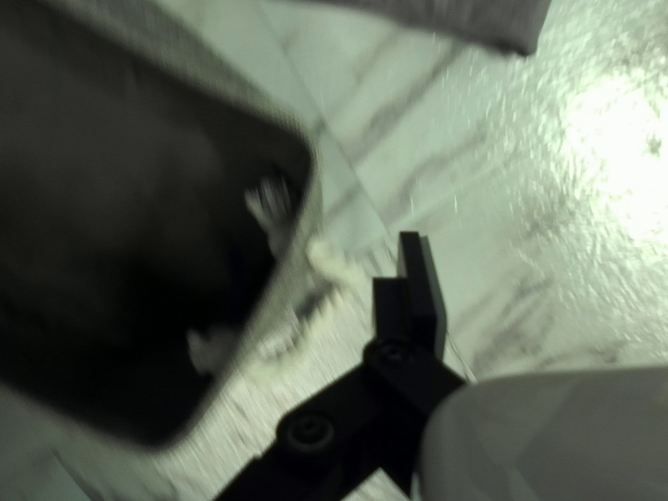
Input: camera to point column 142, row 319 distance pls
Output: 385 millimeters
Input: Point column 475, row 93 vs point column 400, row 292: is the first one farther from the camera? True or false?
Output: true
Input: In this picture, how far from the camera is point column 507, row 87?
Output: 367 millimeters
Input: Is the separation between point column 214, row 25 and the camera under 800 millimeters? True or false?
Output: true
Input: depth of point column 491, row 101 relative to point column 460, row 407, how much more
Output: 295 millimeters
